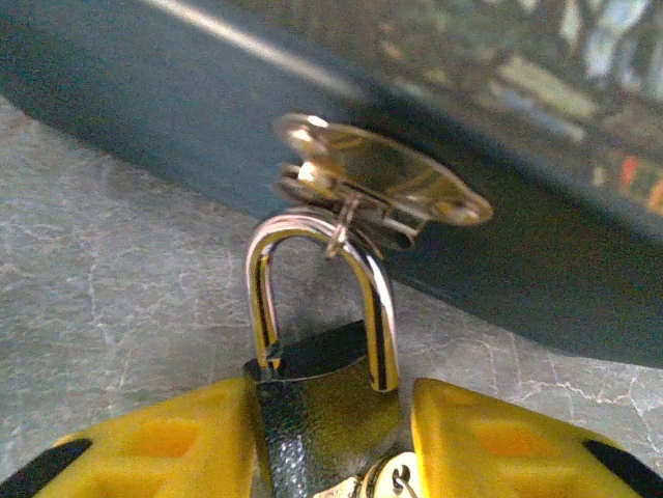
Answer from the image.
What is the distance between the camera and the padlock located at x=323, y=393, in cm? about 7.5 centimetres
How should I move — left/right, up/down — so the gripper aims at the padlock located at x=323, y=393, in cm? 0.3 centimetres to the left and 1.5 centimetres up
